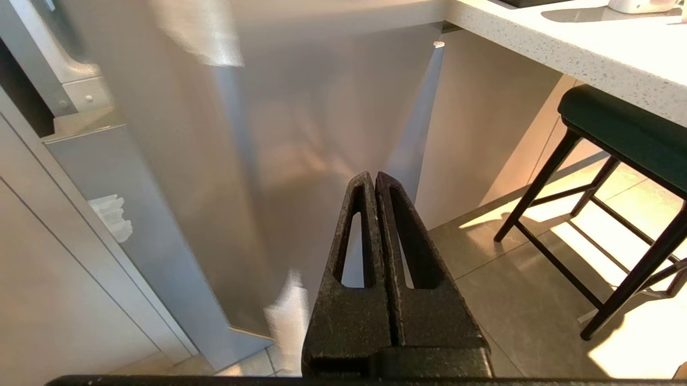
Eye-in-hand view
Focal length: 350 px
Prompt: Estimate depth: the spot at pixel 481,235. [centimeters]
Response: 129.3 centimetres

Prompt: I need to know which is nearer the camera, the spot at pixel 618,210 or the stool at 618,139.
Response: the stool at 618,139

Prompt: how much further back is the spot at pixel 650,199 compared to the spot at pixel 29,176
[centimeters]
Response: 93.3 centimetres

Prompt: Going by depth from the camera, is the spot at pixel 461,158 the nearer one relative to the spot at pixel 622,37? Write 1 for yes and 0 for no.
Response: 0

